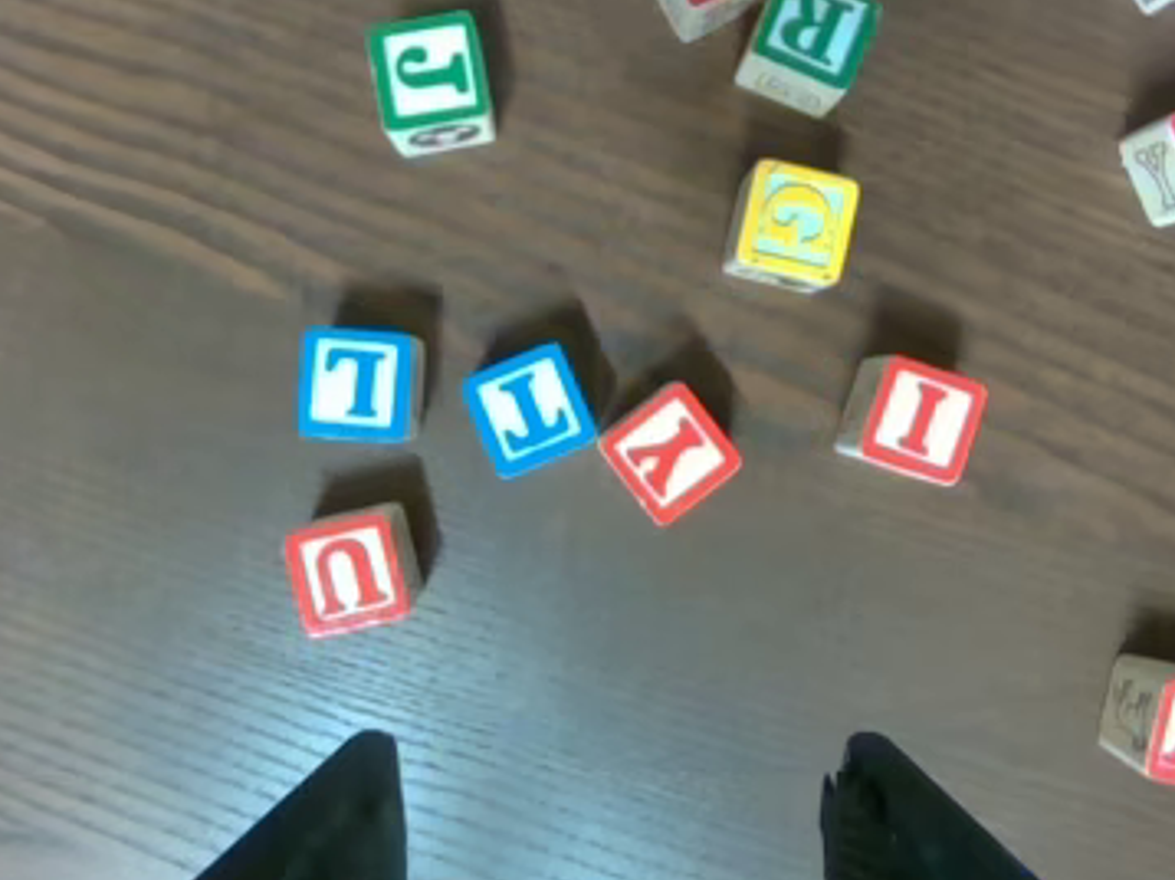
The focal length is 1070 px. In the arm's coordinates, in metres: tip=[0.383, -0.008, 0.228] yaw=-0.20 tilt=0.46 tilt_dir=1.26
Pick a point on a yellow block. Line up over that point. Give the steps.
Yellow block: at (802, 201)
Spot straight below the gripper: (561, 531)
Offset right in the image ≈ 0.065 m
Offset up in the image ≈ 0.097 m
Image right, in the arm's axes = (cos(yaw), sin(yaw)) = (cos(-0.20), sin(-0.20)) = (0.980, -0.199)
Image up, in the arm's axes = (-sin(yaw), cos(yaw)) = (0.199, 0.980)
Move = offset right * image right + offset up * image up = 0.065 * (0.980, -0.199) + 0.097 * (0.199, 0.980) = (0.083, 0.082) m
Target = tip + move = (0.383, -0.008) + (0.083, 0.082) = (0.466, 0.074) m
Distance to move = sqrt(0.083^2 + 0.082^2) = 0.117 m
Lined up before the move (within 0.02 m)? 0.117 >= 0.02, so no
